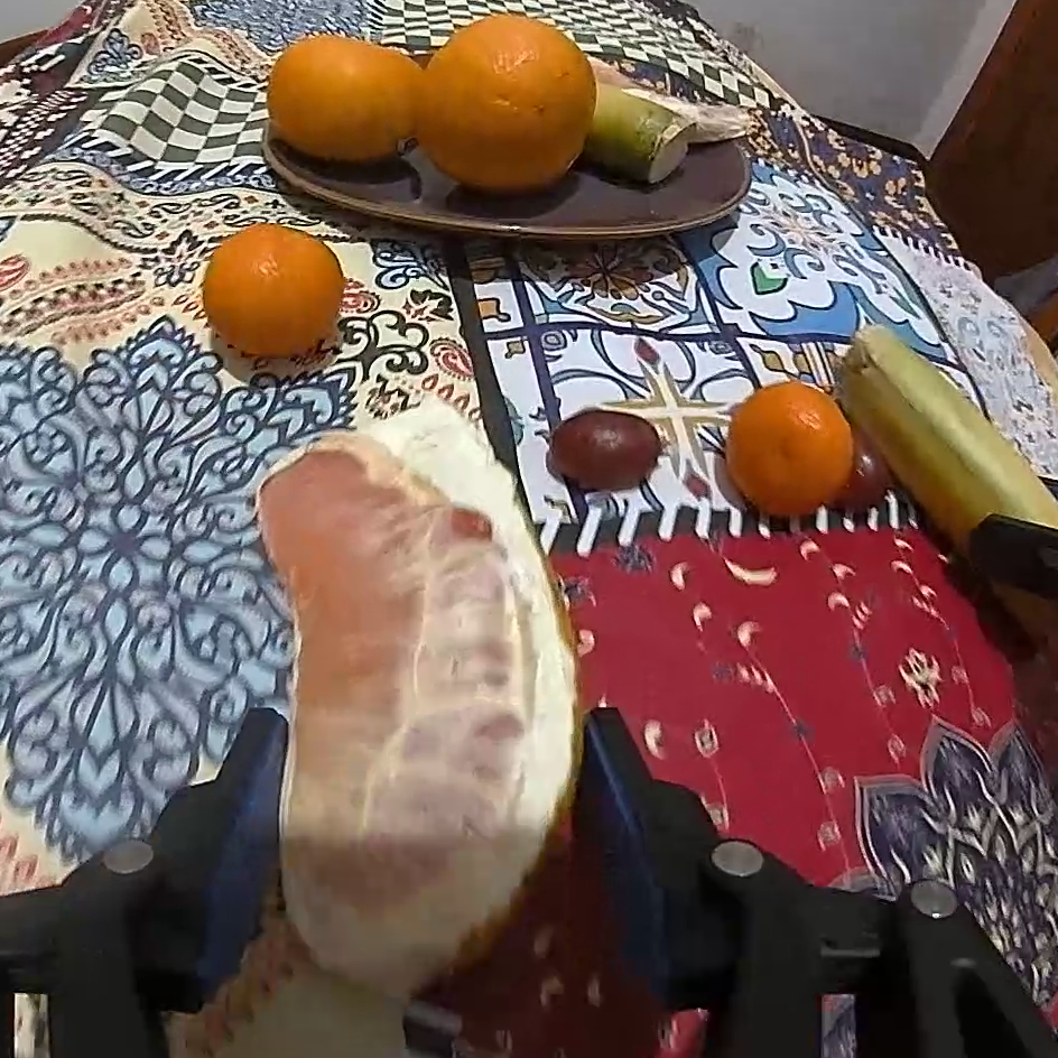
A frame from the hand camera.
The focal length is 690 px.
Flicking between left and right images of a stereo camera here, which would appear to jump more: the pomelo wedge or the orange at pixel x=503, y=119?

the pomelo wedge

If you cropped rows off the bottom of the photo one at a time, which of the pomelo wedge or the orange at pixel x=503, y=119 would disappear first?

the pomelo wedge

